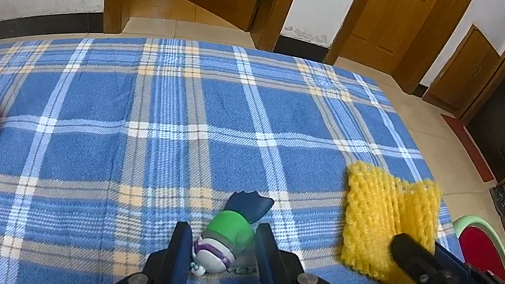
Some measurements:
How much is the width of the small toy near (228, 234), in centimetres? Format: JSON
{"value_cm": 2.0}
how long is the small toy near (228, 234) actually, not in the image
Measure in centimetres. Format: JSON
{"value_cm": 4.8}
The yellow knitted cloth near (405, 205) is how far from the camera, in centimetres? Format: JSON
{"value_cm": 14.2}
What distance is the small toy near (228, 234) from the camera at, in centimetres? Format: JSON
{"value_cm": 11.1}
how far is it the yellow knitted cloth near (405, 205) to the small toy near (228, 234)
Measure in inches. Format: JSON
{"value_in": 4.7}
